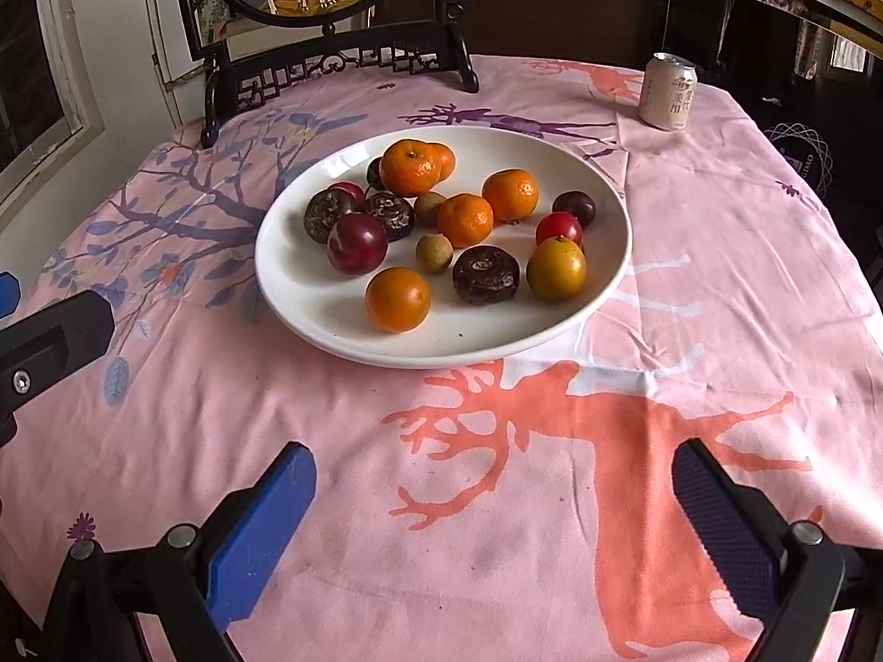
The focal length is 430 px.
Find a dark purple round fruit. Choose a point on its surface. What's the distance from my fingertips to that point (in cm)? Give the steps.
Where the fingertips would meet: at (500, 440), depth ≈ 12.9 cm
Dark purple round fruit: at (357, 237), depth ≈ 24.6 cm
Ahead = object depth - fingertip depth = 24.6 - 12.9 = 11.7 cm
Right of the fingertips ≈ -8.5 cm
Down from the fingertips ≈ -8.8 cm
Straight-line distance = sqrt(ahead^2 + right^2 + down^2) = sqrt(11.7^2 + (-8.5)^2 + (-8.8)^2) = 16.9 cm
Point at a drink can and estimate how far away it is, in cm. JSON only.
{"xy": [670, 78], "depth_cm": 40.6}
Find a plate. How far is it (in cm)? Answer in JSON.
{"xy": [319, 303], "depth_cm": 25.0}
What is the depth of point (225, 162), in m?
0.402
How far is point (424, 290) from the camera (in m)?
0.229
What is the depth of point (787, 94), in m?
1.766
